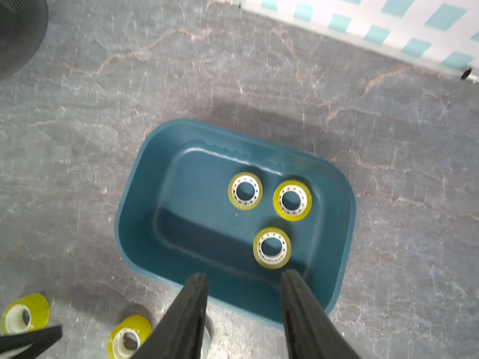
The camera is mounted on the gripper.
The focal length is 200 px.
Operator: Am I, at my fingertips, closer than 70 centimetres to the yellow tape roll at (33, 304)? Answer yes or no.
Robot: yes
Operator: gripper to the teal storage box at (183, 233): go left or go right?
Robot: left
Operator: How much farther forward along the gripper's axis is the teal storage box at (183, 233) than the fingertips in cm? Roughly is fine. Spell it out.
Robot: fifteen centimetres
